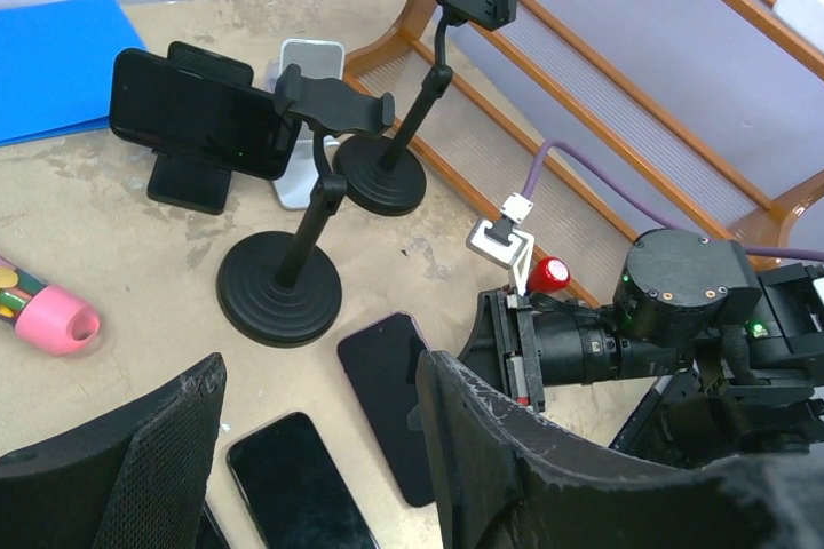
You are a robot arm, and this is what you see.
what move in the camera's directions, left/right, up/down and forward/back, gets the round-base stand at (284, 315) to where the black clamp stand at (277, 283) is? 0.008 m left, then 0.027 m up, then 0.011 m forward.
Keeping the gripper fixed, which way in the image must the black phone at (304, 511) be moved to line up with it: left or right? Right.
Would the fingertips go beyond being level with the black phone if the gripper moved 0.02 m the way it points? Nope.
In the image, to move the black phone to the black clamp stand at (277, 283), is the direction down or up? Up.
